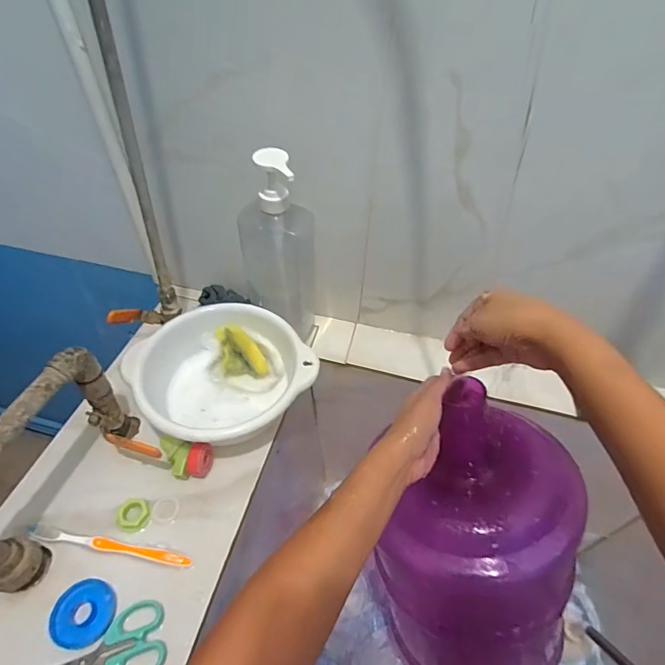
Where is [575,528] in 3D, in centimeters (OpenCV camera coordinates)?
(24.9, 20.1, 44.3)

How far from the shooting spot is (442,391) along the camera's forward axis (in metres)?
0.438

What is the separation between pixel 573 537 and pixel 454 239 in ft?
1.158

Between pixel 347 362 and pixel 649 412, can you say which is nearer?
pixel 649 412

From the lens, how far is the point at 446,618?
53.6 cm

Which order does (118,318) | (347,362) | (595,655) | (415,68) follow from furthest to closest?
1. (595,655)
2. (347,362)
3. (118,318)
4. (415,68)

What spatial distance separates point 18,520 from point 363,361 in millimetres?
459

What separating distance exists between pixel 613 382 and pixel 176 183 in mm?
567

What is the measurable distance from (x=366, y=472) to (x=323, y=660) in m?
0.533

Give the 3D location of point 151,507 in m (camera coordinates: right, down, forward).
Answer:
(-0.205, 0.198, 0.489)

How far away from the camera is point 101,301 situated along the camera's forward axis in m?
0.938

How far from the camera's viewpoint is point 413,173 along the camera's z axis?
0.496 metres

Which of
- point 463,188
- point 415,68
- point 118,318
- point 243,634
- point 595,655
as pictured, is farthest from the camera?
point 595,655

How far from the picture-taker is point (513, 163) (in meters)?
0.476

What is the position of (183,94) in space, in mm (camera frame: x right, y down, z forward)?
(-179, -285, 519)

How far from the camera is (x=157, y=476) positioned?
20.34 inches

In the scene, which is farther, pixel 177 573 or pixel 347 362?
pixel 347 362

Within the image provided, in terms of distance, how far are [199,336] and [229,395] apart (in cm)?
9.5

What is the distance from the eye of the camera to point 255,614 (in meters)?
0.291

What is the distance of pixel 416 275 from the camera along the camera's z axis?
0.605 meters

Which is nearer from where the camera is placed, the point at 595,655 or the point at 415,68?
the point at 415,68

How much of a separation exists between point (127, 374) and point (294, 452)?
270 mm

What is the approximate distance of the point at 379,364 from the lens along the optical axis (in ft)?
2.103
